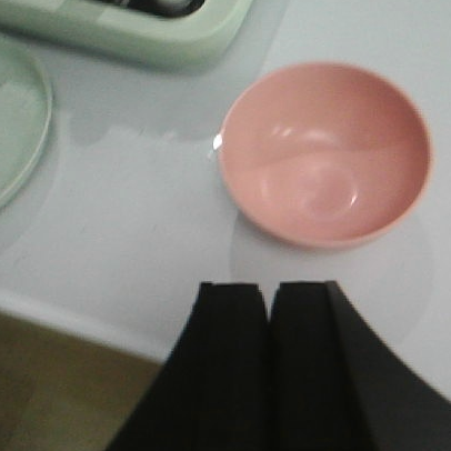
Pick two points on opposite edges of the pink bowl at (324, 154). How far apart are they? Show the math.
Actual size ≈ 13.1 cm
Opposite edges: (219, 154), (430, 154)
Apparent size = 430 − 219 = 211 px
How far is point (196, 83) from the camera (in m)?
0.444
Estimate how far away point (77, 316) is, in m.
0.351
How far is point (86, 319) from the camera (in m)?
0.350
